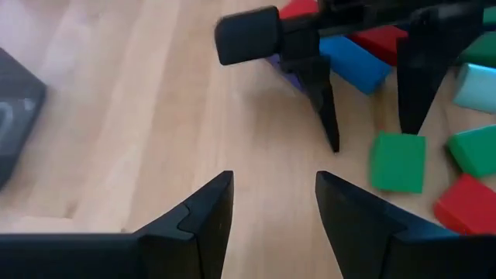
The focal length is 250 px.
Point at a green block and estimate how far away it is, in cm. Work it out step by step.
Position in the image: (398, 149)
Edge pixels: (395, 191), (399, 134)
Span in the image = √((399 - 395)² + (191 - 134)²) = 57 px
Actual span ≈ 3.9 cm
Depth = focal length × actual span / span in the image = 250 × 3.9 / 57 = 17.1 cm
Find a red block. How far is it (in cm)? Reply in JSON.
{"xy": [466, 205], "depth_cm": 15.1}
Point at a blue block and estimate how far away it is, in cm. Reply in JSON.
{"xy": [364, 70], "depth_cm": 20.1}
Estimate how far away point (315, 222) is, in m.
0.176
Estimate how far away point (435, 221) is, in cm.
16.7
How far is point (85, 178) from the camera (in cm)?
20.8
